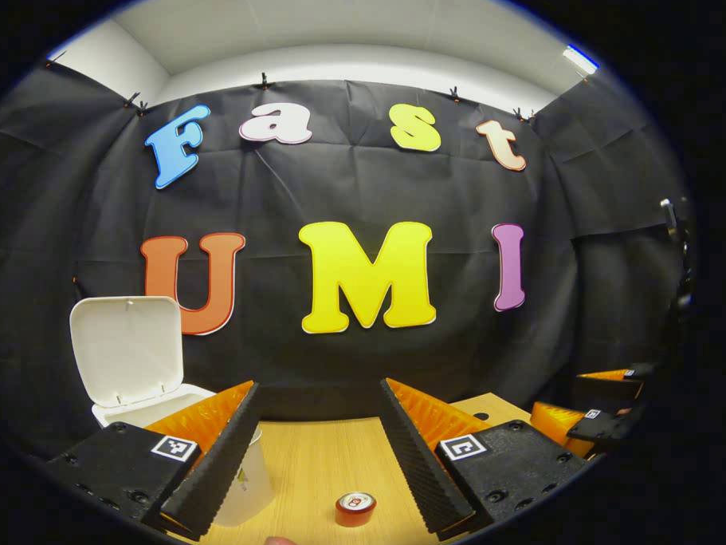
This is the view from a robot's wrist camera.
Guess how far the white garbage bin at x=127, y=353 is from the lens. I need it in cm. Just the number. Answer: 21.7
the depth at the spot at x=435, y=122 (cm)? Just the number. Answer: 73.0
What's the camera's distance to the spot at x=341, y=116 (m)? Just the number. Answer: 0.685
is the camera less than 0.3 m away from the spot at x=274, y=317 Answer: no
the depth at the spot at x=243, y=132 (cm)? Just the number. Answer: 61.2
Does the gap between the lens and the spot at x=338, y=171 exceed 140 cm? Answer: no
